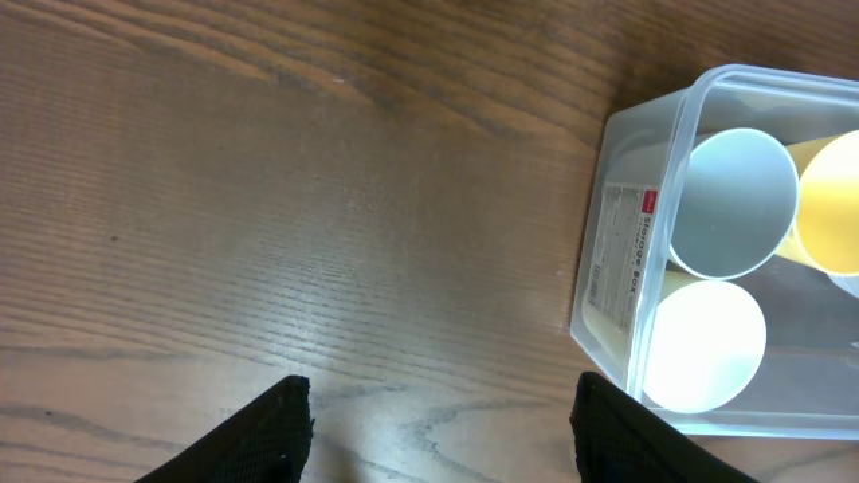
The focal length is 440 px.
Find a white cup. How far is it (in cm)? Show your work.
Pixel: (708, 341)
Opposite edges: (694, 412), (719, 280)
Size in pixels = √((719 - 694)² + (412 - 280)²) = 134 px
Actual size ≈ 7.3 cm
Depth = focal length × actual size / size in pixels = 440 × 7.3 / 134 = 24.0 cm
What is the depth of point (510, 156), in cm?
28.9
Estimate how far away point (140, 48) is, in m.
0.248
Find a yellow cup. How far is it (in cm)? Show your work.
Pixel: (822, 243)
Opposite edges: (818, 140), (818, 269)
Size in pixels = 269 - 140 = 129 px
Actual size ≈ 6.9 cm
Depth = focal length × actual size / size in pixels = 440 × 6.9 / 129 = 23.5 cm
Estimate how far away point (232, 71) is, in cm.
25.7
